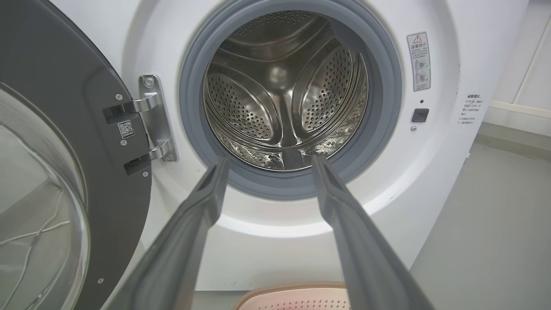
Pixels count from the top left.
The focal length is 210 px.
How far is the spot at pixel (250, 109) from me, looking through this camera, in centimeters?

73.3 cm

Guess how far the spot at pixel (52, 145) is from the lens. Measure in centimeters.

20.7 cm

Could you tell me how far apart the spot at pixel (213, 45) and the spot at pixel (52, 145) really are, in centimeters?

21.2 cm

